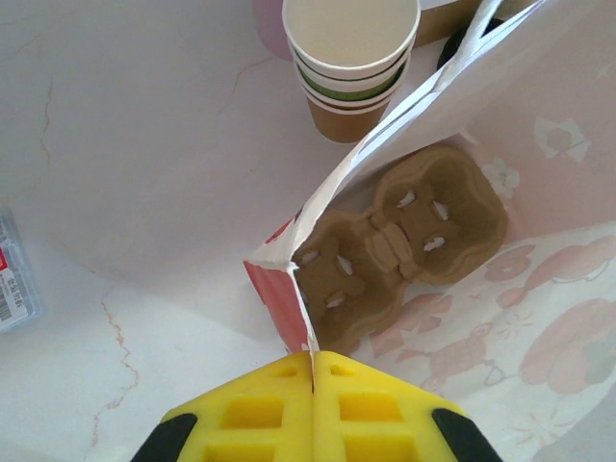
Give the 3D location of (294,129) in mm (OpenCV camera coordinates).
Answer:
(-15, -104, 389)

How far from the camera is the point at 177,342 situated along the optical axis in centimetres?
35.2

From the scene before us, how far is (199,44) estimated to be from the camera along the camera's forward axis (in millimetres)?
413

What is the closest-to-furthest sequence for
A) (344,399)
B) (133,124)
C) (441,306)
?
1. (344,399)
2. (441,306)
3. (133,124)

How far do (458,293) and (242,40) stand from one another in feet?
1.117

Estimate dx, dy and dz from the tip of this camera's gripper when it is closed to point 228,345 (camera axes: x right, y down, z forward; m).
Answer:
(-0.076, 0.071, 0.256)

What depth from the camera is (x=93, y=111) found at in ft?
1.320

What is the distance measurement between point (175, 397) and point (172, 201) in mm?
186

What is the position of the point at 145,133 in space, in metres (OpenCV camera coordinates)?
(-0.171, -0.102, 0.395)

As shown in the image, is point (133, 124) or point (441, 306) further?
point (133, 124)

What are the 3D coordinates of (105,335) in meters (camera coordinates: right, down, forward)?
(-0.193, 0.099, 0.356)

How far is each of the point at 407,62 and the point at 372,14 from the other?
46mm

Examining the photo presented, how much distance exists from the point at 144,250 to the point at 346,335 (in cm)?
21.3

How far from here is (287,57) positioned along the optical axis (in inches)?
15.68

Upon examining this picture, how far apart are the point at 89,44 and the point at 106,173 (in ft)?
0.514

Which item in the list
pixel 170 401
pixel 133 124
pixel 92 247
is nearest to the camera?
pixel 170 401

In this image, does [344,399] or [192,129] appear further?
[192,129]

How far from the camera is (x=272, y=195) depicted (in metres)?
0.376

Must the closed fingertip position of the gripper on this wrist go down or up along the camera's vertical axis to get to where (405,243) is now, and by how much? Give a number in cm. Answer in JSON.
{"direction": "up", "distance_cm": 2.5}

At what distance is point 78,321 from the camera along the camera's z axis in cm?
35.9

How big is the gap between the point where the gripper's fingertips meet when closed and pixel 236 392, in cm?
2.7

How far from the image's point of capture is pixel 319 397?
0.068m

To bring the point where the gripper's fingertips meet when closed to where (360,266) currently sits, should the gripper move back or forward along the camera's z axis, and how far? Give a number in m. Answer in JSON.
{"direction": "forward", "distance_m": 0.225}

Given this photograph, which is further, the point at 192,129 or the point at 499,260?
the point at 192,129

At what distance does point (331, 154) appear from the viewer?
0.382 meters

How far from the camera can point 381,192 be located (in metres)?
0.301

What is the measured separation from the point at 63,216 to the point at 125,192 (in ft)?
0.221
